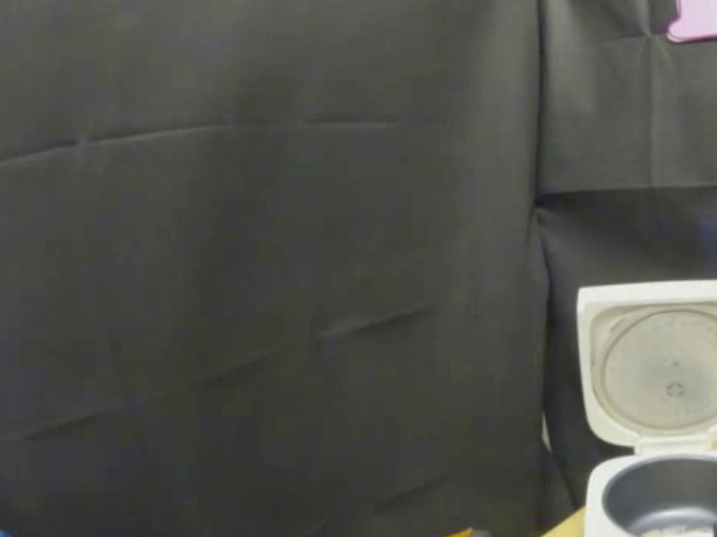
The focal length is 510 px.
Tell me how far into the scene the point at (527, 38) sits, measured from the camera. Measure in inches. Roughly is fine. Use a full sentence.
Looking through the camera, the point at (527, 38) is about 46 in away.
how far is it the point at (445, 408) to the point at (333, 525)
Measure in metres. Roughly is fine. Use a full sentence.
A string stretched from the point at (445, 408) to the point at (333, 525) would measure 0.36 m.
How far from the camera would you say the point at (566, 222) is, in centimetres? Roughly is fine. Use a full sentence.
The point at (566, 222) sits 112 cm from the camera.
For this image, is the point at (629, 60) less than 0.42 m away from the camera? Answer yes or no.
no
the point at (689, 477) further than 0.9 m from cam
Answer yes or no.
no
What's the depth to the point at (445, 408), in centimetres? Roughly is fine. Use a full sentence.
The depth of the point at (445, 408) is 100 cm.
